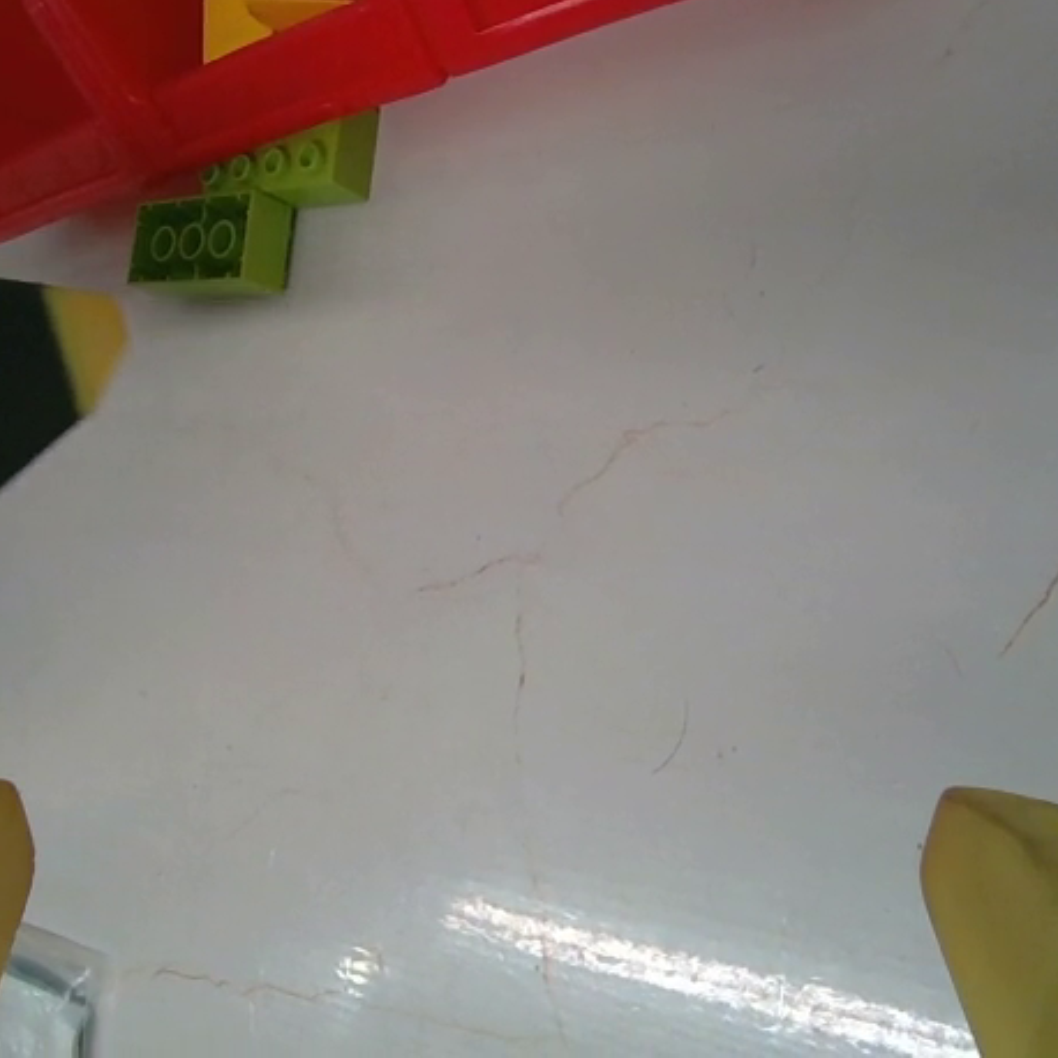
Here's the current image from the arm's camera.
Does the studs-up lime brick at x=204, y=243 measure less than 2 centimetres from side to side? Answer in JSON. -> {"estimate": false}
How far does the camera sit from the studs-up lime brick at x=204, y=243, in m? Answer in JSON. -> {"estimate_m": 0.317}
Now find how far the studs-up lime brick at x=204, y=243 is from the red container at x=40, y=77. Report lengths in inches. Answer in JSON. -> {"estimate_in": 6.0}
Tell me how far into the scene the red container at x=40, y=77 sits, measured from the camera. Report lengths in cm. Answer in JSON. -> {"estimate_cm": 39.2}
